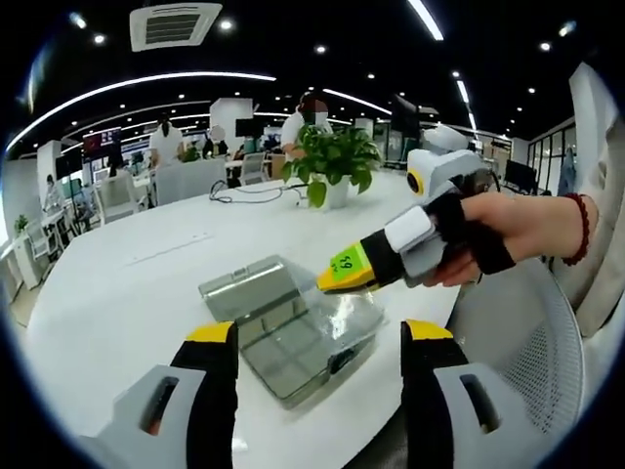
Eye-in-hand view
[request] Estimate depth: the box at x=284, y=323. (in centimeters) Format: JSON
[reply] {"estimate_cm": 26.6}
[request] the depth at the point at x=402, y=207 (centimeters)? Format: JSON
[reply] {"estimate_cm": 80.3}
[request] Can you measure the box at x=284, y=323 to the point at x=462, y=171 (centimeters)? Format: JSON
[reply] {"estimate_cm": 27.6}
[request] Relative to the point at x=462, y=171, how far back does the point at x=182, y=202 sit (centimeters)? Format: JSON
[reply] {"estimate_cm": 74.5}
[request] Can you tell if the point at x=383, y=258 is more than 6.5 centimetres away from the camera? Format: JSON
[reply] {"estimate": true}
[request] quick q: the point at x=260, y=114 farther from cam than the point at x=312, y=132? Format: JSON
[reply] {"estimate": true}
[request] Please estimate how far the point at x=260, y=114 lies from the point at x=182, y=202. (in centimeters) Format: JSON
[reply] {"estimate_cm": 545.0}
